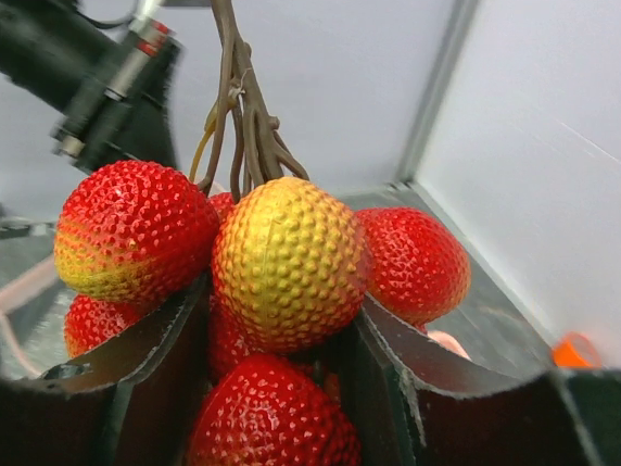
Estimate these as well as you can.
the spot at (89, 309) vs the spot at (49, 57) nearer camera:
the spot at (89, 309)
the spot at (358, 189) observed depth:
887 mm
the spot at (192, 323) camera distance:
103 mm
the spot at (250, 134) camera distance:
130 mm
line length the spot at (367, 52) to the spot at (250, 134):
673 mm
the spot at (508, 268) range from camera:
747 mm
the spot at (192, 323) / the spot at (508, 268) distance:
725 mm
